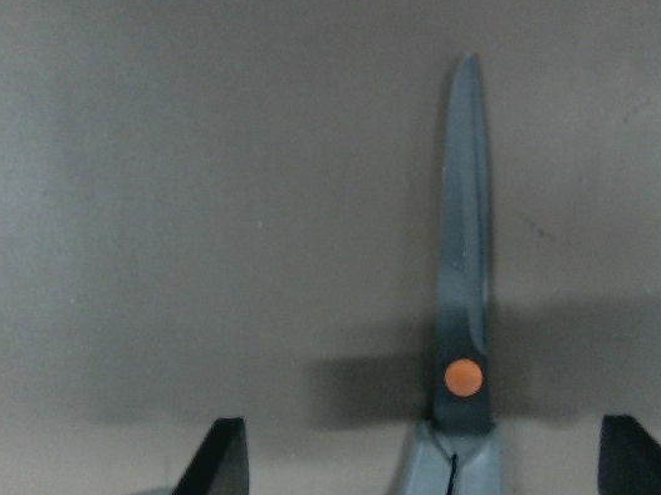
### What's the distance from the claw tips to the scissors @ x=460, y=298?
Something like 3.6cm.

